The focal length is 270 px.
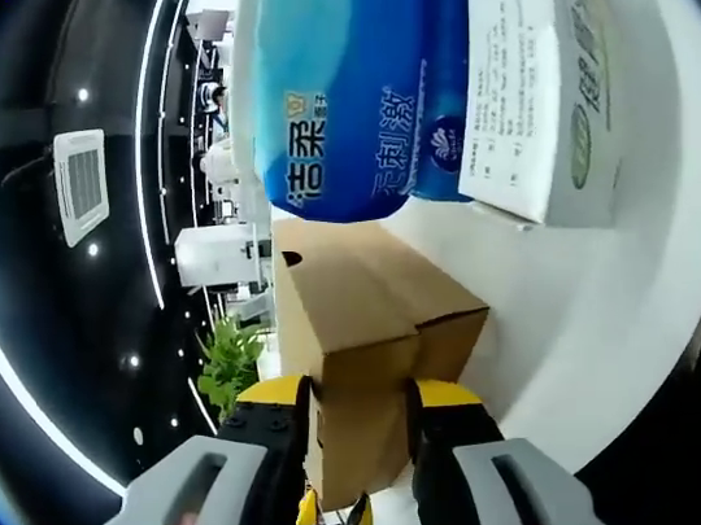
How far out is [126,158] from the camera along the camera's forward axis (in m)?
2.65

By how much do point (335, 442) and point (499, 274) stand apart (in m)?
0.12

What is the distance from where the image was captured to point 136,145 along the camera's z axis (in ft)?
9.30

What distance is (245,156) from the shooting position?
9.0cm

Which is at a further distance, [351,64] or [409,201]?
[409,201]

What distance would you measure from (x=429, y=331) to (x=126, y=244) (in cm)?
415.7

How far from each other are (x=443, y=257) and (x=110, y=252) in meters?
3.85

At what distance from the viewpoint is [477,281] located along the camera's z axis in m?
0.14

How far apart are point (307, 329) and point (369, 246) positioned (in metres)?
0.09

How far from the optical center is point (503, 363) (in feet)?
0.41

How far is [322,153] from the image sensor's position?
0.07 meters

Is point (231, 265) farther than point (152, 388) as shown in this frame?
Yes

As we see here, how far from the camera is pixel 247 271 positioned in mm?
5365

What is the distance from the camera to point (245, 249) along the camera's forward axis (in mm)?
5198

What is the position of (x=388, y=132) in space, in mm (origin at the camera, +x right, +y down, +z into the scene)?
(11, -37, 72)

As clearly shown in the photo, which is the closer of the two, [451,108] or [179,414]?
[451,108]

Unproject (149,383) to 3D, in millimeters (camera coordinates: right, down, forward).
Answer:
(-2978, 1824, 2985)

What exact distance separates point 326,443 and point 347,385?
0.05 meters

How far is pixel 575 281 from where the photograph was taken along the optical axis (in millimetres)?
86

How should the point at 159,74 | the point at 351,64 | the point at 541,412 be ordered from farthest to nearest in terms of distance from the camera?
the point at 159,74 > the point at 541,412 > the point at 351,64

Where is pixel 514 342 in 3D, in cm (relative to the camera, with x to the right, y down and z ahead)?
(8.4, 4.2, 11.8)

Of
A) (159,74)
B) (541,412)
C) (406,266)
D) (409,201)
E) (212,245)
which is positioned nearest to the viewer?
(541,412)

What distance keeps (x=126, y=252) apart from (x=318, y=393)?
4.11 meters
